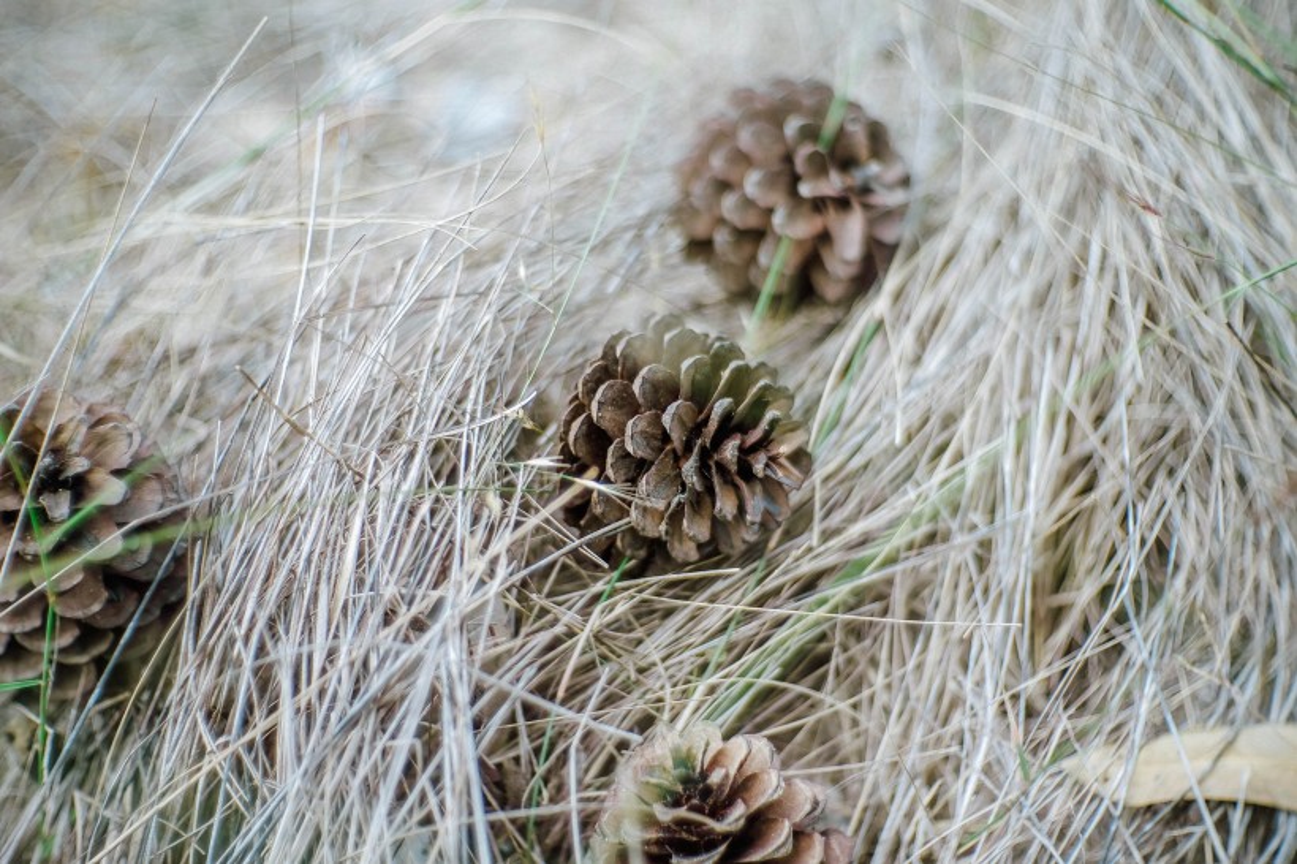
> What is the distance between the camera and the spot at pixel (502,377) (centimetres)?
Approximately 29.8 cm
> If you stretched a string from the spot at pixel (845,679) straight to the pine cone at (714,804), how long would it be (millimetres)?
Approximately 56 mm
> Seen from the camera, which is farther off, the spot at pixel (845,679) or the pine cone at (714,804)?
The spot at pixel (845,679)
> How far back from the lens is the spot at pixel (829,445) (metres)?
Approximately 0.314 m
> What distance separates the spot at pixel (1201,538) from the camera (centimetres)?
Approximately 28.3 cm
